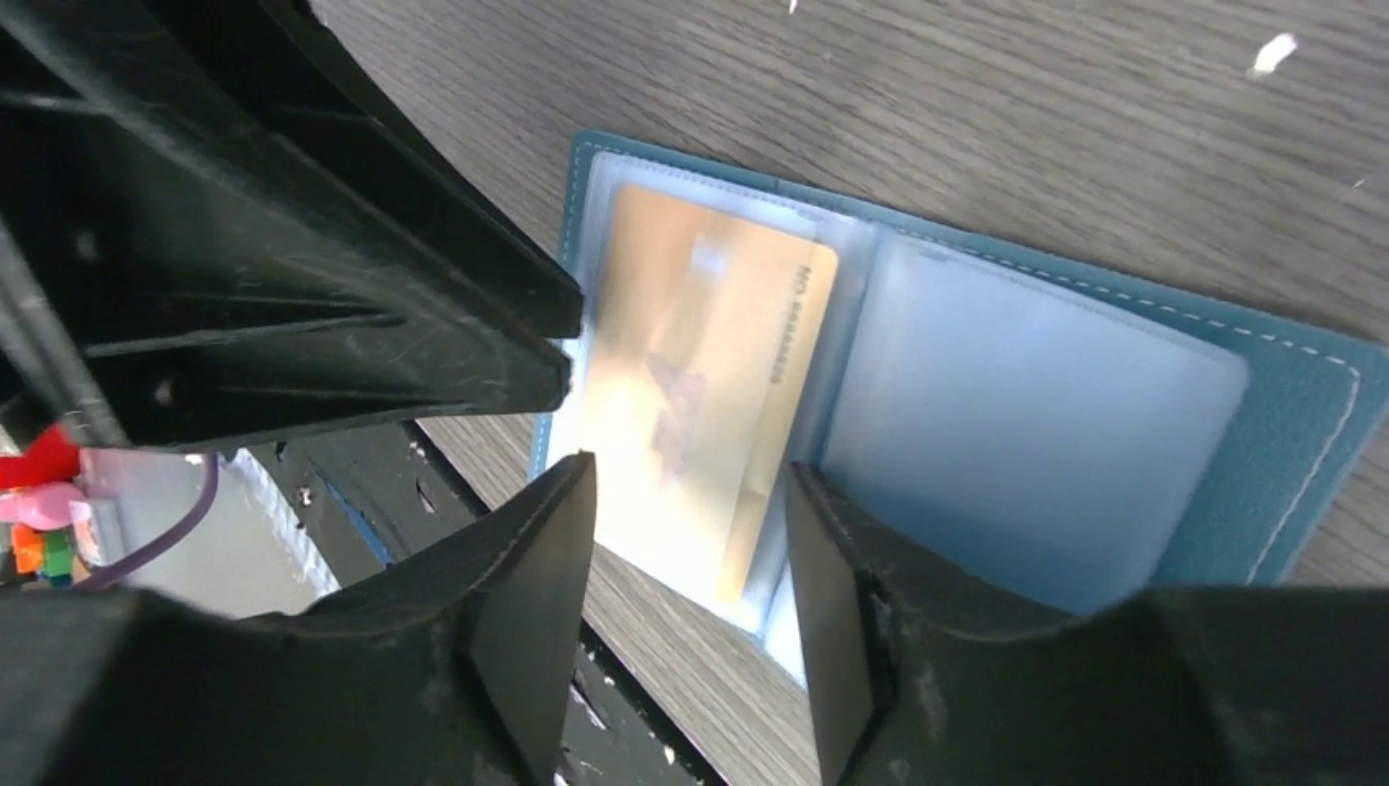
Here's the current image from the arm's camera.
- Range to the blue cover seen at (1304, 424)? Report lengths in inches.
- 3.9 in
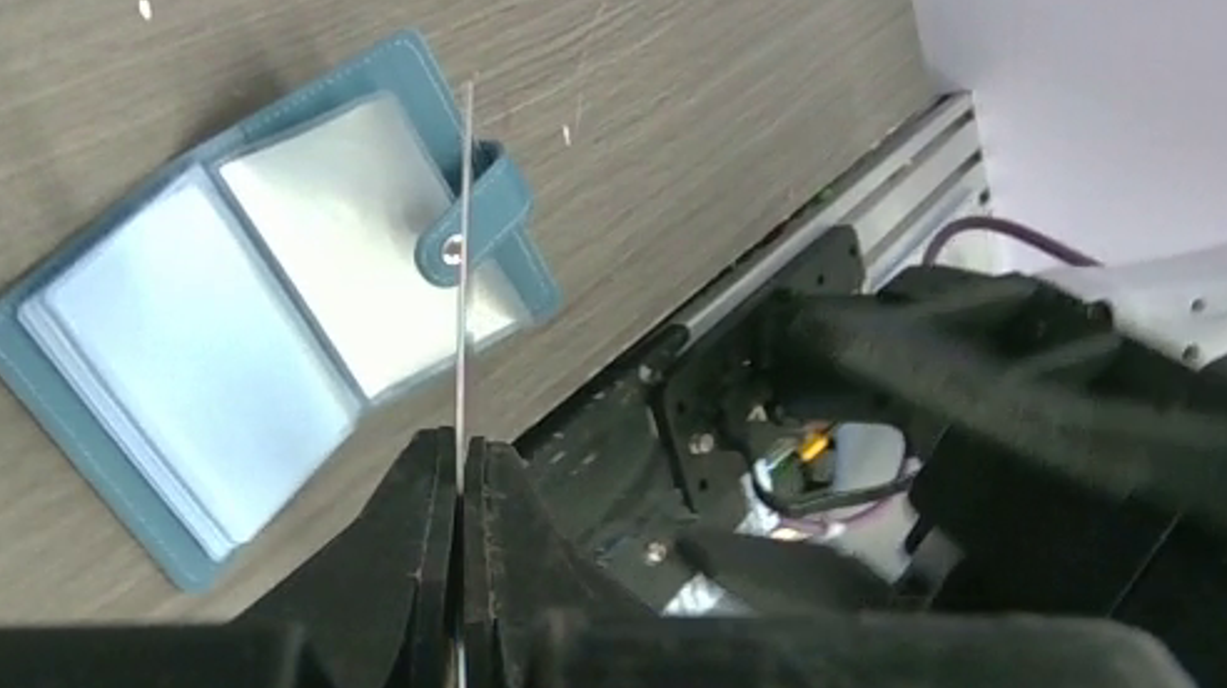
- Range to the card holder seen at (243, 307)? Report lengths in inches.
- 12.5 in
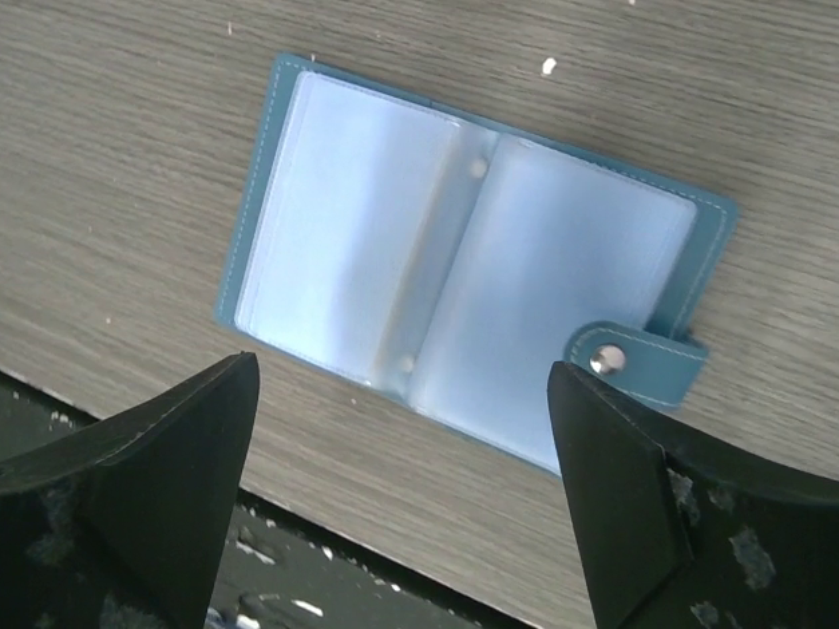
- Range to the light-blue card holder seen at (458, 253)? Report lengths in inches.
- 7.5 in
